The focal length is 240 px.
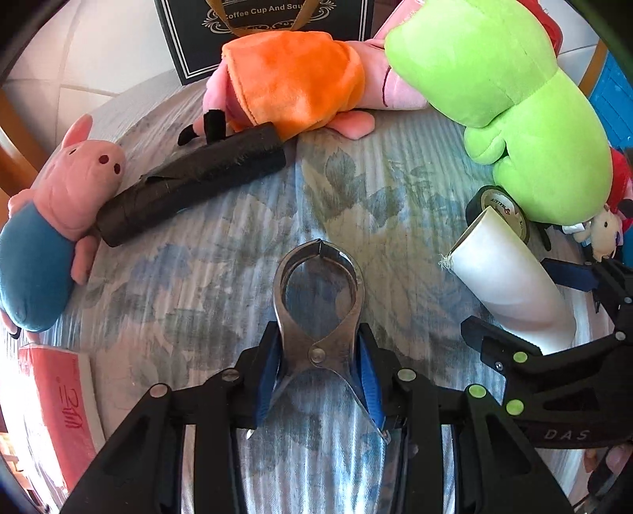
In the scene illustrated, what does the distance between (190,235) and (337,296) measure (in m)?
0.10

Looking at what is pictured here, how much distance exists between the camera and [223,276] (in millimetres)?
137

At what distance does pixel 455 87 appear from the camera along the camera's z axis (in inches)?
3.71

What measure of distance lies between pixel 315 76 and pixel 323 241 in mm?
113

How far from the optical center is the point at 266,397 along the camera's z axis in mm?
78

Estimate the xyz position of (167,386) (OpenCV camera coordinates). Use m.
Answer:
(-0.052, 0.042, 0.066)

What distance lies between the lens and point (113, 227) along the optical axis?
12.4 centimetres

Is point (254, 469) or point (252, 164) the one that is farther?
point (252, 164)

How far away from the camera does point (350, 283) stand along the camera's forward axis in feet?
0.44

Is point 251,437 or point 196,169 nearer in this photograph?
point 251,437

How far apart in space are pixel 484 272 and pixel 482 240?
0.054 ft

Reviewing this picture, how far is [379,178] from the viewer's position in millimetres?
162

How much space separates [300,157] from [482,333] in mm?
165

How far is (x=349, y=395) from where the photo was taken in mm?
113

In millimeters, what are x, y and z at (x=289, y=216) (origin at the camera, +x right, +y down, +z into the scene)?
(-16, -32, 150)

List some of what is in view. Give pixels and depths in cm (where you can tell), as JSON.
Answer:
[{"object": "black box", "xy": [260, 23]}, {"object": "blue-bodied pig plush", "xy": [52, 221]}, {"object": "black roll", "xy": [190, 182], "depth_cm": 13.2}, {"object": "red box", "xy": [59, 407]}, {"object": "orange-dressed pig plush", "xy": [292, 79], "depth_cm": 12.0}, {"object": "big green plush", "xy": [510, 103]}]

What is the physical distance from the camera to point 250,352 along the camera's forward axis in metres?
0.09
